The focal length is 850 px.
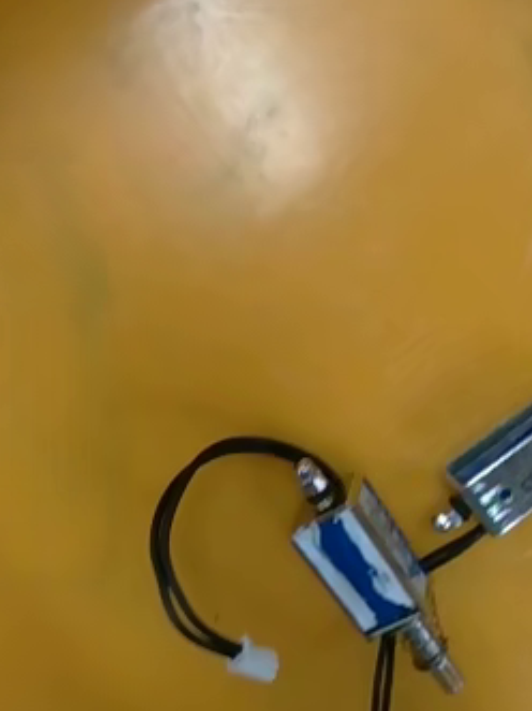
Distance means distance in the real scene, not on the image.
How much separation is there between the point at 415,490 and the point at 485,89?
82mm

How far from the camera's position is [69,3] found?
0.527ft

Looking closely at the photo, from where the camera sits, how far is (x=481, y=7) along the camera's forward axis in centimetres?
16.4

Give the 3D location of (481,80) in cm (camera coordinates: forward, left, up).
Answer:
(16.6, -4.2, 5.4)

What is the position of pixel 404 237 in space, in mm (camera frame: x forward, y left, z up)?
(169, -28, 23)

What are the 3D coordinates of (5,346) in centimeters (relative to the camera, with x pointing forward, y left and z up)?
(16.8, 5.0, 0.1)

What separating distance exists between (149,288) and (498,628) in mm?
106

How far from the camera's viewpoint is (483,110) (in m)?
0.17

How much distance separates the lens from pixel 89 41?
16.2 cm

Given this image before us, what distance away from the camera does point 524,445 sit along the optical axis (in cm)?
16.2

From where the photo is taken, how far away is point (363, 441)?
17.5 cm

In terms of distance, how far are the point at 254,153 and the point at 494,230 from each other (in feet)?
0.17

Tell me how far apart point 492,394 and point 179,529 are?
7.1 centimetres

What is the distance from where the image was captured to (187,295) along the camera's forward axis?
169 mm

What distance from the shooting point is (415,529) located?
0.18 meters

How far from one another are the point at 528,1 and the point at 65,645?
0.16m

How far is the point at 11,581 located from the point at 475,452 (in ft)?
0.33

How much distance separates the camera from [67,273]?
167 mm
